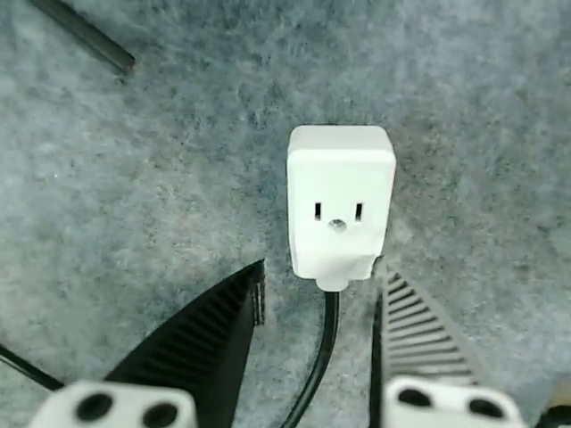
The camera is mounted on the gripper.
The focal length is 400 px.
### Not the pixel distance, the real one: how far is pixel (x=524, y=264) from pixel (x=220, y=340)? A rough figure will do.
about 11 centimetres

### how far away is pixel (x=237, y=328) from pixel (x=371, y=32)
A rough figure will do.
about 9 centimetres

### Do you think pixel (x=220, y=340) or pixel (x=32, y=280) is closer to the camera?
pixel (x=220, y=340)

### So which is further, pixel (x=371, y=32) or pixel (x=524, y=264)?
pixel (x=524, y=264)

### Could you tell me how far apart pixel (x=177, y=28) and pixel (x=384, y=189) really are? A rough figure will do.
about 7 centimetres

### Depth of pixel (x=177, y=28) from the viewer? A rough figure will do.
about 12 centimetres

### How far away does pixel (x=237, y=328) sit from the point where this was shot? A rough figure will do.
about 10 centimetres

